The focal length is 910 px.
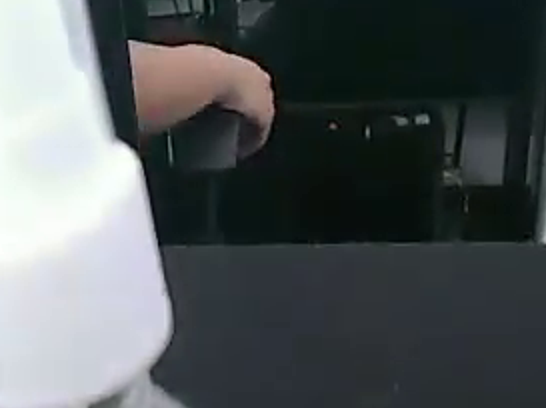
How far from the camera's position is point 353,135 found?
1738mm

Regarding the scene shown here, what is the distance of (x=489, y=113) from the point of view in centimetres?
192.1

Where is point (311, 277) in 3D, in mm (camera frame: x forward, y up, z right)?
(336, -27, 14)

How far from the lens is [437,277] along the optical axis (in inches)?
12.98

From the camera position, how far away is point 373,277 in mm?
332

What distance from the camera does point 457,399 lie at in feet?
0.88

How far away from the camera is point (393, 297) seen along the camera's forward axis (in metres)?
0.32

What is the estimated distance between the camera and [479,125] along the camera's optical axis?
1.94m

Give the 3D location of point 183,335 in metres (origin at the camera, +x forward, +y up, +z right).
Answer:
(0.302, -0.044, -0.030)

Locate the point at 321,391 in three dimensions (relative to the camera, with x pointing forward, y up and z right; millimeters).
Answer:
(274, -56, 15)

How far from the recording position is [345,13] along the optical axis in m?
1.80

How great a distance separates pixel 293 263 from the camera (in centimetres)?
34.6
